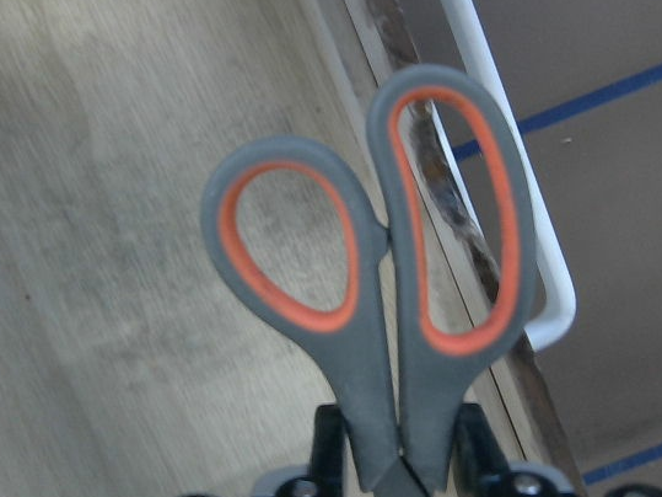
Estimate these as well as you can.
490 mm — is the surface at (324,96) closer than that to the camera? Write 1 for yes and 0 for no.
1
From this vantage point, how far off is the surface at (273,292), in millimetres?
140
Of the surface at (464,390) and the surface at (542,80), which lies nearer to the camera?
surface at (464,390)
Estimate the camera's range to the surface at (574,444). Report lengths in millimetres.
386
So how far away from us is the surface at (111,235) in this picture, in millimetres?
246
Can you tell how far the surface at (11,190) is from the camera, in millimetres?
241
